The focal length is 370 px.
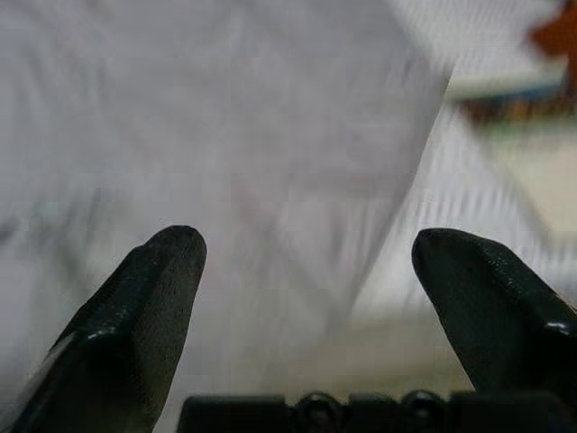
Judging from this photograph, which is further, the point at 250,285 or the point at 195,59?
the point at 195,59

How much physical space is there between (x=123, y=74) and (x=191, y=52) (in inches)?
3.74

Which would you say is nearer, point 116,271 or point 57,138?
point 116,271

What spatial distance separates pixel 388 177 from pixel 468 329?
12.31 inches

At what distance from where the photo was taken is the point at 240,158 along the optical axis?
378 millimetres

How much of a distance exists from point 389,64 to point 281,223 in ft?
1.067

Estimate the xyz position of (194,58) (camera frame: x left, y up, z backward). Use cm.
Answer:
(12.7, 20.9, -48.6)

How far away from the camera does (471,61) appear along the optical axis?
22.94 inches

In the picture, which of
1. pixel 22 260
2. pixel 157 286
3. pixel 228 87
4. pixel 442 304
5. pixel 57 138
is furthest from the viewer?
pixel 228 87

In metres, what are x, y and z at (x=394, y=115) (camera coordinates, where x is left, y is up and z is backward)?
(-0.127, 0.120, -0.444)

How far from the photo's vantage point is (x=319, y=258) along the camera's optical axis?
1.036ft

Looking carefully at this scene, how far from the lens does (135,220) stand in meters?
0.322

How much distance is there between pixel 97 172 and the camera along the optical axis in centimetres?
35.1

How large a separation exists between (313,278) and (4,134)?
1.112 ft

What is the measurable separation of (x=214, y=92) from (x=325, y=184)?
191 mm

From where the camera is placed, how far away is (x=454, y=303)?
0.277 ft

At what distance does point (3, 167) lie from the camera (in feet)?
1.121

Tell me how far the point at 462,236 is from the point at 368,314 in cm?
24.6

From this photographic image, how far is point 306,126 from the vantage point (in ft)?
1.368

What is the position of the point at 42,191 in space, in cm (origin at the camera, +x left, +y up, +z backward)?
(22.3, 2.1, -33.0)

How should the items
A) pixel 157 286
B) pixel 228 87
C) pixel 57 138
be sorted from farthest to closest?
pixel 228 87
pixel 57 138
pixel 157 286

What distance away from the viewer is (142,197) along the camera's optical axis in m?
0.337
